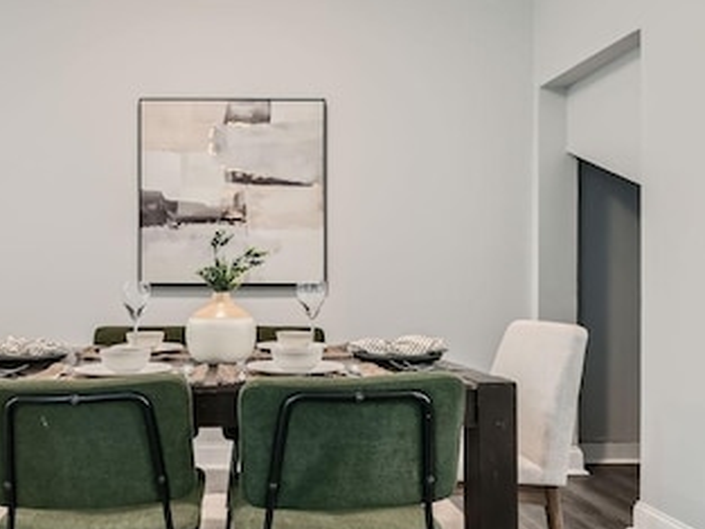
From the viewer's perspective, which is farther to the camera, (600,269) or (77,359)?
(600,269)

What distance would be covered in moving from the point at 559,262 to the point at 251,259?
2179 mm

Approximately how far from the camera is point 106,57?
3471mm

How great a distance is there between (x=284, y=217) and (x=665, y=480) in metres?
1.98

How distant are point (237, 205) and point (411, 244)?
927 millimetres

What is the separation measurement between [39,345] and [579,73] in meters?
2.86

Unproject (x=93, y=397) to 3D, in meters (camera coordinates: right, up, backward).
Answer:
(-0.50, -0.26, -1.28)

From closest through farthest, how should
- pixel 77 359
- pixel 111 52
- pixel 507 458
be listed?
pixel 507 458 < pixel 77 359 < pixel 111 52

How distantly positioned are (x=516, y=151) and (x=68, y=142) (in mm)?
2335

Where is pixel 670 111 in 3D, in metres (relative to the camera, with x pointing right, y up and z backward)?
(1.13, 0.56, -2.87)

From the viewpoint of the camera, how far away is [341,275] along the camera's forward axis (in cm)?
367

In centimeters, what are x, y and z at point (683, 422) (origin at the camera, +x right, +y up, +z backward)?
(115, -57, -275)

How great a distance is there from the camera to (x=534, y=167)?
390cm

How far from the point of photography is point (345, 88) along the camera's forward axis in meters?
3.73

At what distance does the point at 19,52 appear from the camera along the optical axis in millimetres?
3384

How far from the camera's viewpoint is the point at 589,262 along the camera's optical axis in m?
4.15

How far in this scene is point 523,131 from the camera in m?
3.93

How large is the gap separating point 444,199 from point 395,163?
0.32 metres

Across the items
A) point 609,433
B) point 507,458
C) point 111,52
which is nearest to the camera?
point 507,458

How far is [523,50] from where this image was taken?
3.94m

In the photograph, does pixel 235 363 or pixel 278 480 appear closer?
pixel 278 480

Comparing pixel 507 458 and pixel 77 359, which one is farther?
pixel 77 359

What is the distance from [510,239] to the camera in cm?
389
